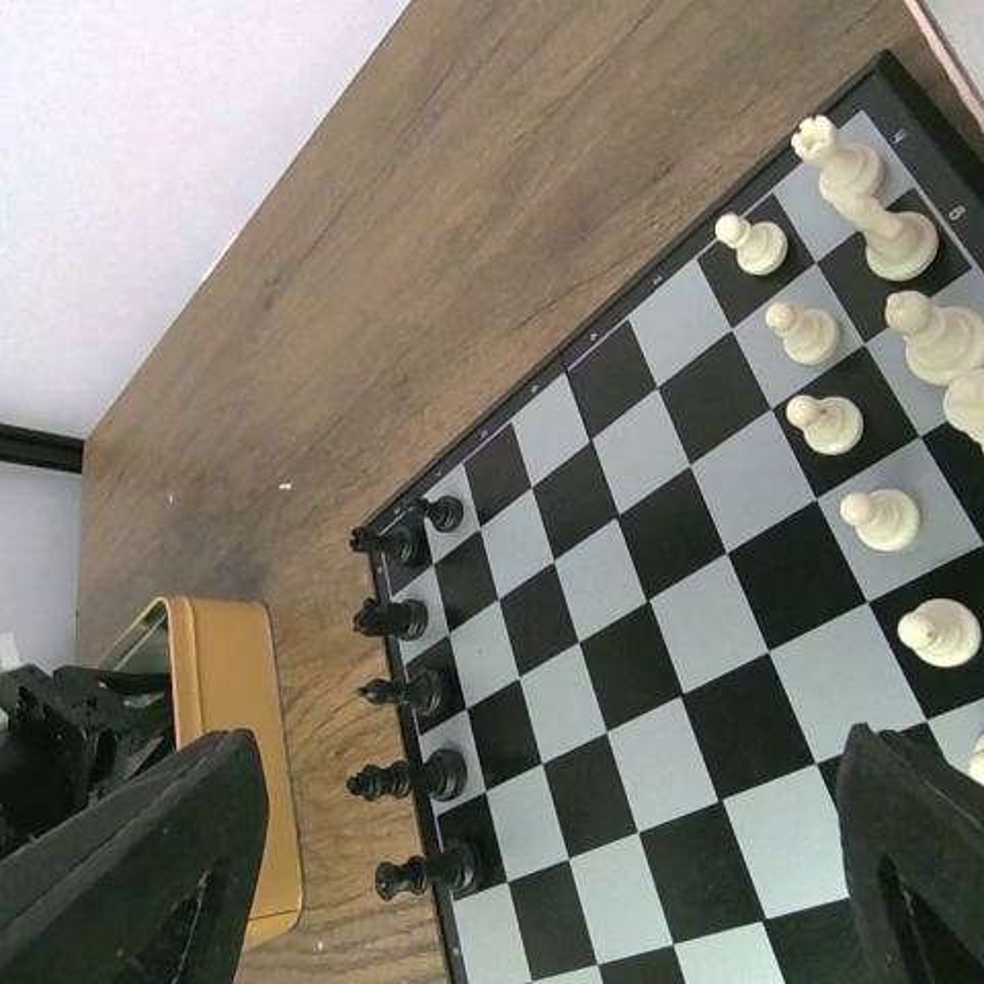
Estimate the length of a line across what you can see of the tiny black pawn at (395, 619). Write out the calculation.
Physical size ≈ 3.1 cm
Edge pixels: (353, 619), (427, 619)
Size in the image = 427 - 353 = 74 px
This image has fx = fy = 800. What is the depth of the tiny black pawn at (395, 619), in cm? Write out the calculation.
Depth = focal length · physical size / size in the image = 800 · 3.1 / 74 = 33.5 cm
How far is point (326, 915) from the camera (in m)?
0.380
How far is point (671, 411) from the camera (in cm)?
26.3
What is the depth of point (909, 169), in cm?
21.8
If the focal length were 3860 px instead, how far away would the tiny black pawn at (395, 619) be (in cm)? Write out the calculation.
Depth = focal length · physical size / size in the image = 3860 · 3.1 / 74 = 161.7 cm
